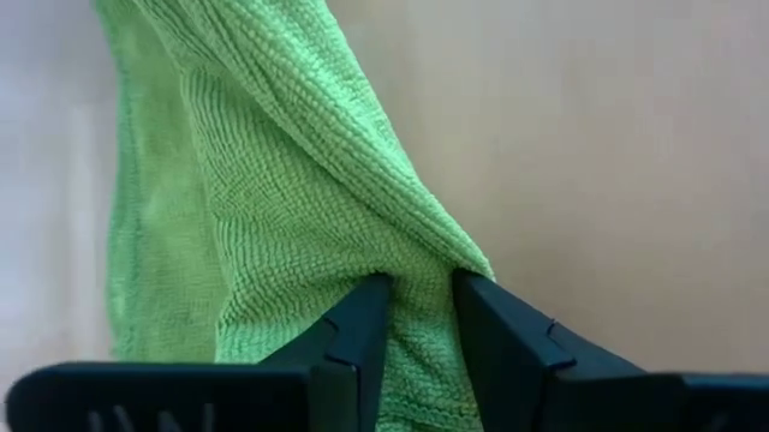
**Question:** Determine the left-right offset of the green towel near 419,288 from the fingertips. Use centimeters.
**Answer:** left by 0.2

